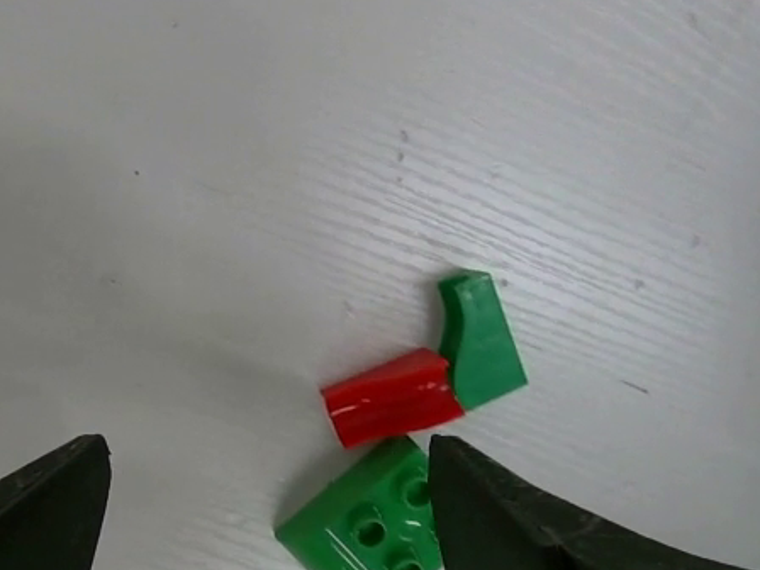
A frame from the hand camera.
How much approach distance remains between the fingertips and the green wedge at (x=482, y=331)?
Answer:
3.3 cm
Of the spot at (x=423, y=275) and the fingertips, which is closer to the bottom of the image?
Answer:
The fingertips
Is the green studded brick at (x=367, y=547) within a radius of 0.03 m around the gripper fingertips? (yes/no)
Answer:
No
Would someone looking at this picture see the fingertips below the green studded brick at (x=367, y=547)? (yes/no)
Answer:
No
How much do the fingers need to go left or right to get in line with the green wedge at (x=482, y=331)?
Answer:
Right by 5.5 cm
